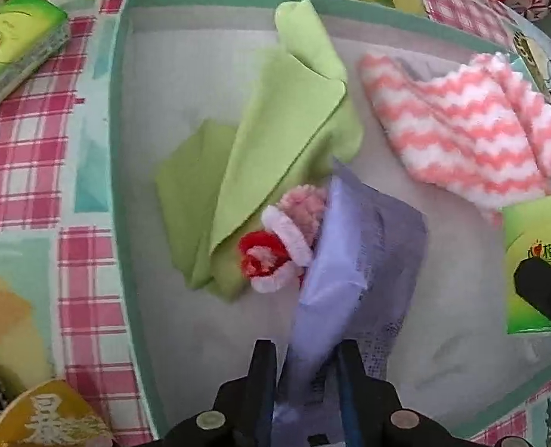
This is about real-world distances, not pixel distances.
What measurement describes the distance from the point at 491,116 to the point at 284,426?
0.187m

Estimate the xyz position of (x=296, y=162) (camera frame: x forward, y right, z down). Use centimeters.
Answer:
(13.8, 0.8, -2.3)

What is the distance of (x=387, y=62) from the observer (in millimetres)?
184

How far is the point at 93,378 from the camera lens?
4.67 inches

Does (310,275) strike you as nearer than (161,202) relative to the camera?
Yes

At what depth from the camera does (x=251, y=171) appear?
5.56 inches

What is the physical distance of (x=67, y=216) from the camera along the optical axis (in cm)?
13.3

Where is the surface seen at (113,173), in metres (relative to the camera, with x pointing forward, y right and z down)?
(0.116, -0.055, -0.018)

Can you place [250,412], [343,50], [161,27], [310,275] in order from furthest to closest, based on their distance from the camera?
[343,50], [161,27], [310,275], [250,412]

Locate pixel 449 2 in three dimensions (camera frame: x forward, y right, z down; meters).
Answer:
(0.272, 0.157, -0.215)

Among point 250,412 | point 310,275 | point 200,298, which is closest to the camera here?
point 250,412

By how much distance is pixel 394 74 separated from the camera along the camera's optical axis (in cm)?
18.1

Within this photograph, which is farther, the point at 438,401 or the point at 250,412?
the point at 438,401

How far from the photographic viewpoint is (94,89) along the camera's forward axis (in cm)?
15.2

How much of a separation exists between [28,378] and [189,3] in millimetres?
183

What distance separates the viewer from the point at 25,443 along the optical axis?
0.078 meters

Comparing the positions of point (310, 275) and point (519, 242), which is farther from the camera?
point (519, 242)

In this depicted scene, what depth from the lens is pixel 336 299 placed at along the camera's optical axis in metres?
0.112

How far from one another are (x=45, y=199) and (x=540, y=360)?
0.281 meters

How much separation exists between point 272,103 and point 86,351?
0.412 feet

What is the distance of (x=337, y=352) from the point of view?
0.109m

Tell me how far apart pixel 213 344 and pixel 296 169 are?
0.243ft

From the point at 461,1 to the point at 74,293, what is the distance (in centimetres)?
39.3
